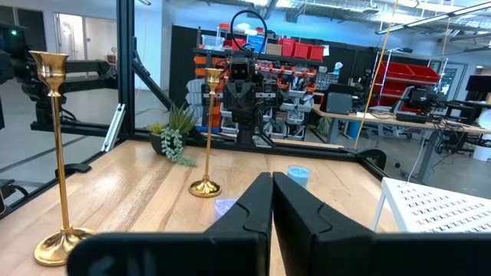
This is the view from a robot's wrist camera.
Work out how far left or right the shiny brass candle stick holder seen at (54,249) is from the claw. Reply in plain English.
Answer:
For the shiny brass candle stick holder seen at (54,249): 258 mm left.
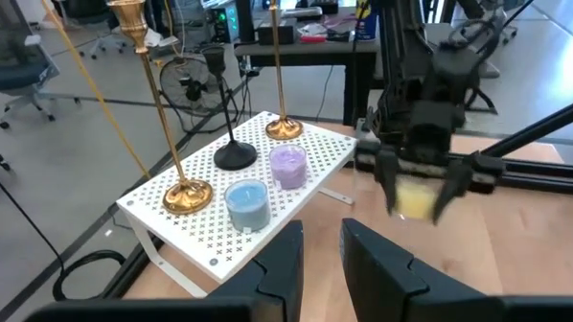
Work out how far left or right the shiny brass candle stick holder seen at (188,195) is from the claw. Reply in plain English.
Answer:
For the shiny brass candle stick holder seen at (188,195): 146 mm left.
